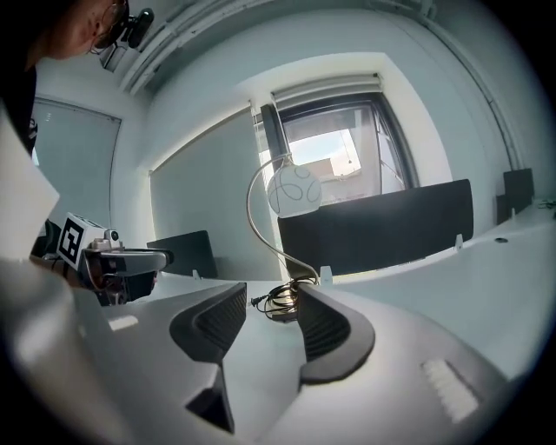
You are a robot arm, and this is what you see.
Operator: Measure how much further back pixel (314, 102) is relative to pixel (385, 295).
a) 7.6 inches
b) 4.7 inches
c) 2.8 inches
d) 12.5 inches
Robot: d
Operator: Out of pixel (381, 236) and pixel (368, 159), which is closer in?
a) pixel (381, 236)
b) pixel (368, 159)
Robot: a
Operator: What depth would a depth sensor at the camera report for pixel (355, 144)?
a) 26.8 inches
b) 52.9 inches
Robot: a
